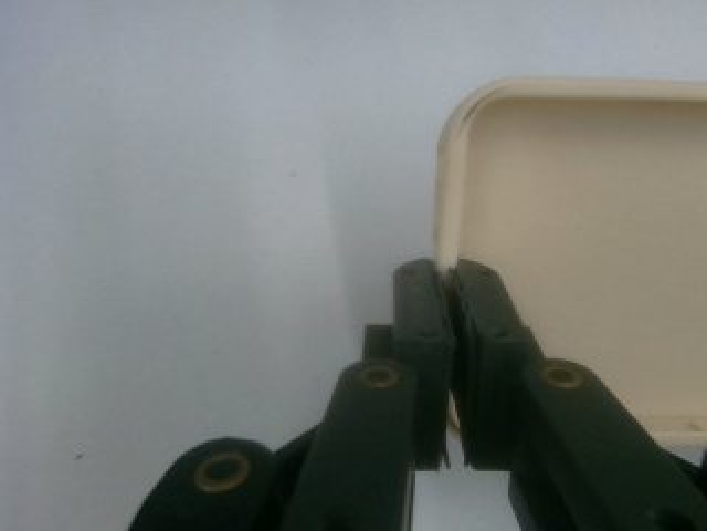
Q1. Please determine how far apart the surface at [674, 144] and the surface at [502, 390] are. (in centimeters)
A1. 9.5 cm

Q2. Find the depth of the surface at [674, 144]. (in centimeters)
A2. 12.2 cm

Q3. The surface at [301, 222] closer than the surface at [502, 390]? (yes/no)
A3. no

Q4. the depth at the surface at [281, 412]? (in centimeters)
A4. 15.0 cm

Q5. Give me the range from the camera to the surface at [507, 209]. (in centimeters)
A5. 12.4 cm

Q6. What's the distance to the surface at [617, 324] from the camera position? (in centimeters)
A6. 13.2 cm

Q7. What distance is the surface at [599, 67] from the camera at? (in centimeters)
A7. 18.5 cm

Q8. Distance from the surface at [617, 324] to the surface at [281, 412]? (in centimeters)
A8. 10.4 cm

